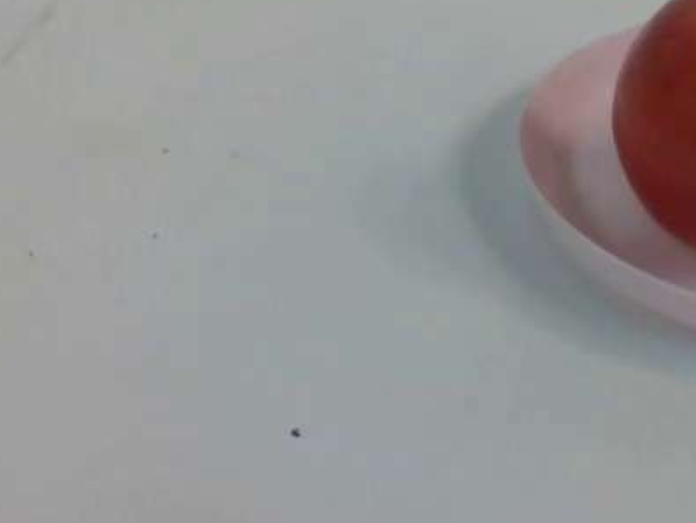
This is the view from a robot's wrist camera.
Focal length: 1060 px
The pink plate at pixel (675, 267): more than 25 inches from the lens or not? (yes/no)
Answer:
no
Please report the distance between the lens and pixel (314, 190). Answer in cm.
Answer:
roughly 37.3 centimetres
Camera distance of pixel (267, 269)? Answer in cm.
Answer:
roughly 34.0 centimetres
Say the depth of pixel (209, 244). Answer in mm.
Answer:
roughly 352 millimetres
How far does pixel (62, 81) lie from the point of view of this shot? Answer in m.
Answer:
roughly 0.443 metres
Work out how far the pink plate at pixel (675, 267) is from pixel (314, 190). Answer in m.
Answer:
roughly 0.125 metres
